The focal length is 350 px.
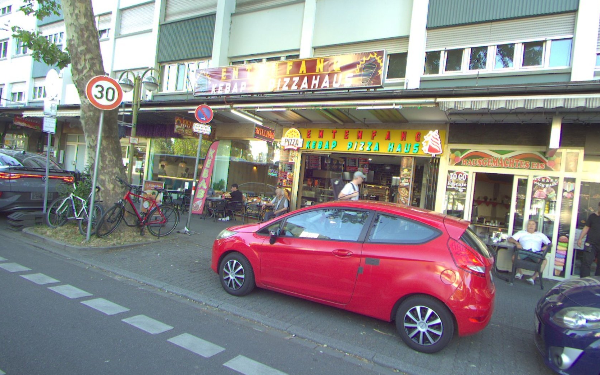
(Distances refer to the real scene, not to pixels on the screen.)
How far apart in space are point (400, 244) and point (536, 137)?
6.24 meters

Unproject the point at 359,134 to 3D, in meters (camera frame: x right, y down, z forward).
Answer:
(1.70, -1.46, 10.19)

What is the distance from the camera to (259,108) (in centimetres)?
957

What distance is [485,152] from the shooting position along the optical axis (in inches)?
340

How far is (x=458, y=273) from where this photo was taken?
11.7 feet

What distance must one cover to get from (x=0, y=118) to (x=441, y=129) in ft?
68.2

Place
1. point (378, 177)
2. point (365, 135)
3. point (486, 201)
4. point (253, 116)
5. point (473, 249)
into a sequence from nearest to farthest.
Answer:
1. point (473, 249)
2. point (365, 135)
3. point (253, 116)
4. point (486, 201)
5. point (378, 177)

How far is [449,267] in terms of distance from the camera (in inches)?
142

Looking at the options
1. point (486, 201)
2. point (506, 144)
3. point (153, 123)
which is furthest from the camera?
point (153, 123)

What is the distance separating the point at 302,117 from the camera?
1079 cm

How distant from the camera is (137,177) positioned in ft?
56.2

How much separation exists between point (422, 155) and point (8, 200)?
981cm

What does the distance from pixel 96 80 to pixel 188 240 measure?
136 inches

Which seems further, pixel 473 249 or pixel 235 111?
pixel 235 111

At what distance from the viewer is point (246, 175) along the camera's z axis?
46.5 ft

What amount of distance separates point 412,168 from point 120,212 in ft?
23.4

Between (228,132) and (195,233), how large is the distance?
16.9 feet

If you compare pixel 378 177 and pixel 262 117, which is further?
pixel 378 177

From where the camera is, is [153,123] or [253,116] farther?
[153,123]

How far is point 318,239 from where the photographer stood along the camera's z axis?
174 inches

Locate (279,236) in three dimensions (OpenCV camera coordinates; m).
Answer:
(-0.26, 0.59, 4.49)

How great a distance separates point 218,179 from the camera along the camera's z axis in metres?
13.4

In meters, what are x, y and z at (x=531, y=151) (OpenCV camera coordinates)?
(5.35, -0.79, 8.12)
